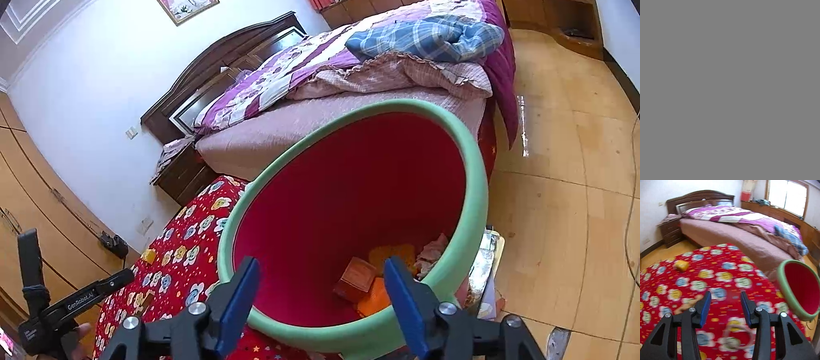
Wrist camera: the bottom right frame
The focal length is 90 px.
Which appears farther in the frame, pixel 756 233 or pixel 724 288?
pixel 756 233

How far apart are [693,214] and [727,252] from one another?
1.41 meters

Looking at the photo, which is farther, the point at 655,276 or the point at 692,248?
the point at 692,248

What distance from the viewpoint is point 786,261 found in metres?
0.27

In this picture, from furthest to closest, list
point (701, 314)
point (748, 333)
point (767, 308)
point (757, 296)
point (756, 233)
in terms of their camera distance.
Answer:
1. point (756, 233)
2. point (757, 296)
3. point (767, 308)
4. point (748, 333)
5. point (701, 314)

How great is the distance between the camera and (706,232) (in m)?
0.87

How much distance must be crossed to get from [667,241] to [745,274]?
168.8 cm

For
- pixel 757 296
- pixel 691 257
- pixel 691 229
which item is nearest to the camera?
pixel 757 296

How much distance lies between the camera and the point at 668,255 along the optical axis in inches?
46.57

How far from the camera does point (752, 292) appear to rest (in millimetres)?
201

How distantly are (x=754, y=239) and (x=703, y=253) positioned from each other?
1.662 feet

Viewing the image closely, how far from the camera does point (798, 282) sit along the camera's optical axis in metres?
0.31

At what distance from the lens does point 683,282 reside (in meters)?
0.21

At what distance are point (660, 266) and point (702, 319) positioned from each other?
30.4 cm

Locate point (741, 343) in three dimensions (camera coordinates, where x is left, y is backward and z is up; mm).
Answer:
(-24, -117, -142)

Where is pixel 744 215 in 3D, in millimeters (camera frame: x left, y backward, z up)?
(-265, -1230, 930)

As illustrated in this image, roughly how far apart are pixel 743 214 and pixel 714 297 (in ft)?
5.39

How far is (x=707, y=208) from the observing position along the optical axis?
1.40 metres

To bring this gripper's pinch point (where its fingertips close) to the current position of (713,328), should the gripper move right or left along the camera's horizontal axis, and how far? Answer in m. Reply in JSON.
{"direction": "left", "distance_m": 0.026}

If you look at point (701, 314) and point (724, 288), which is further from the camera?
point (724, 288)

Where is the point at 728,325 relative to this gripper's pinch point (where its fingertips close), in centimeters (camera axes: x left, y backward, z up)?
(-0.3, -1.4, -7.2)

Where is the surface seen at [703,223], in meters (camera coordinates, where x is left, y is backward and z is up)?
(0.346, -0.953, 0.613)

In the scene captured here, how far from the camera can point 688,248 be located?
1308 mm

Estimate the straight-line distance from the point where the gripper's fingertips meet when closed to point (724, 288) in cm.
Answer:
7.9

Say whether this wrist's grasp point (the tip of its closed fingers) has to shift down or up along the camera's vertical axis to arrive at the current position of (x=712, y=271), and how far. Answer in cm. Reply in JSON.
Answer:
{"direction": "up", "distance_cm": 3.3}

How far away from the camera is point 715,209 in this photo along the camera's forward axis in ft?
4.94

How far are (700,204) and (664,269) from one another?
80.30 inches
